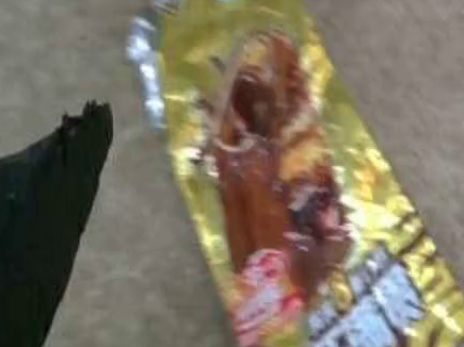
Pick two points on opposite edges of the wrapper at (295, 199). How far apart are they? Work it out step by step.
Actual size: about 7.5 cm
Edges: (203, 252), (380, 152)
Apparent size = sqrt((380 - 203)^2 + (252 - 152)^2) = 203 px
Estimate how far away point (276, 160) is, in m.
0.20
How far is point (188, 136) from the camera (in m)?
0.21
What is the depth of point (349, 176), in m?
0.20
